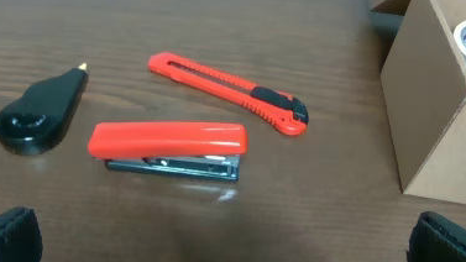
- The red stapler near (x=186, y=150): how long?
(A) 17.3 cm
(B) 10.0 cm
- B
